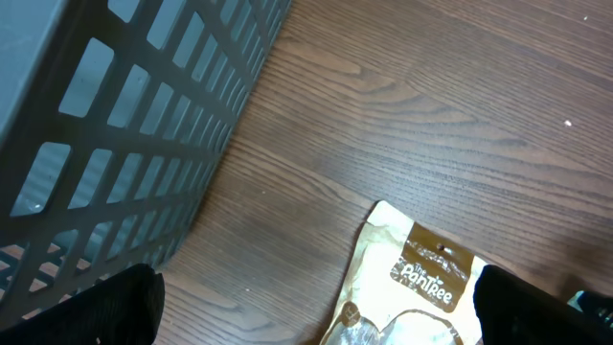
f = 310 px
Which side of the fingers is the snack bag located at (x=405, y=298) on, and how far over? Reply in plain English. Answer: I'd say 9.5 centimeters right.
by how far is the snack bag located at (x=405, y=298) above or below the gripper axis in the wrist cam image
Reply in plain English. Answer: Nudge it 17.0 centimeters down.
How far ahead, along the approach direction, is the snack bag located at (x=405, y=298) from the gripper fingers? Reply in plain English. Answer: Around 14.7 centimeters to go.
